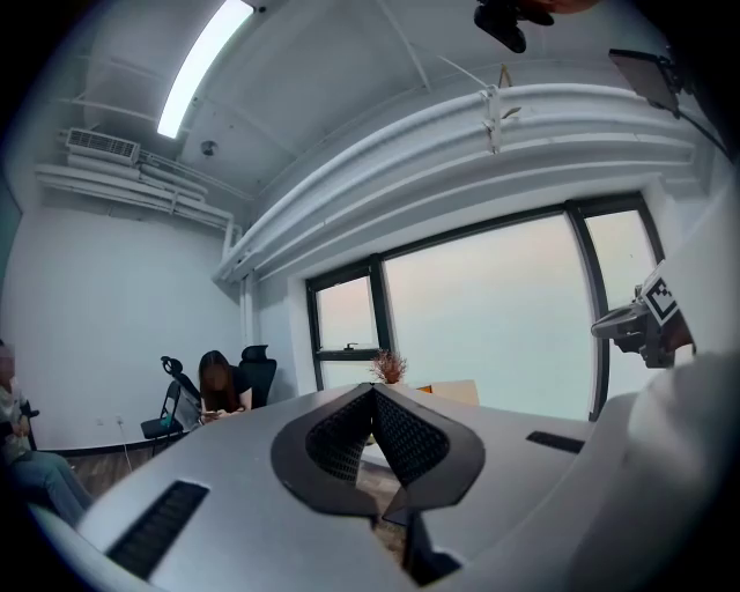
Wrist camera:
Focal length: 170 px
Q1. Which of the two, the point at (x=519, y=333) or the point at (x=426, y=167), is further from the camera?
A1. the point at (x=519, y=333)

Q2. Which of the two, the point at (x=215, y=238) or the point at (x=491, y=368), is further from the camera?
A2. the point at (x=215, y=238)

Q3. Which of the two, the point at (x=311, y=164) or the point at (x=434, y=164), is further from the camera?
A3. the point at (x=311, y=164)

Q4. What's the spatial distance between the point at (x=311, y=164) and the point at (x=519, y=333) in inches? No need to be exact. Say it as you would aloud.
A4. ninety-seven inches

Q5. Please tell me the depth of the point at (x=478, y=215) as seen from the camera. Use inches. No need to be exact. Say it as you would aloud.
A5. forty-two inches

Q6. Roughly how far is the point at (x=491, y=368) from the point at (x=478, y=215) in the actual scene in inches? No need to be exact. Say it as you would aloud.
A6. forty-four inches

